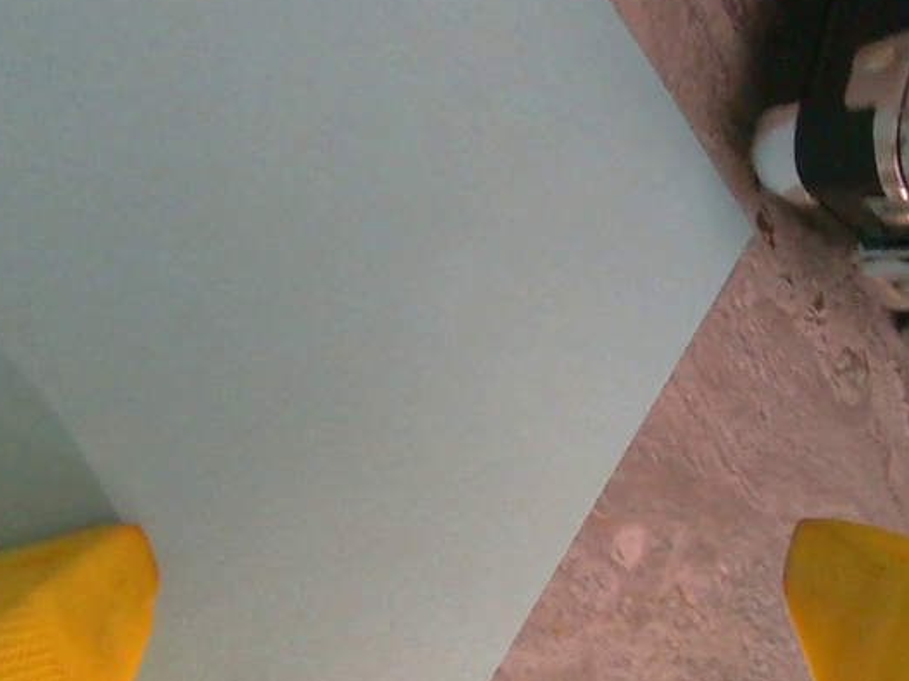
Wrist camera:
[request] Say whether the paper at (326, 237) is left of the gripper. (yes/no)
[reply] Yes
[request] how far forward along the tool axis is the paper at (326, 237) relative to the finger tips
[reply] Around 3.0 cm
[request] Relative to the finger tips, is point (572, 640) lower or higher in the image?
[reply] Lower
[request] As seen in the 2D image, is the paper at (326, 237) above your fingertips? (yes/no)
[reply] Yes
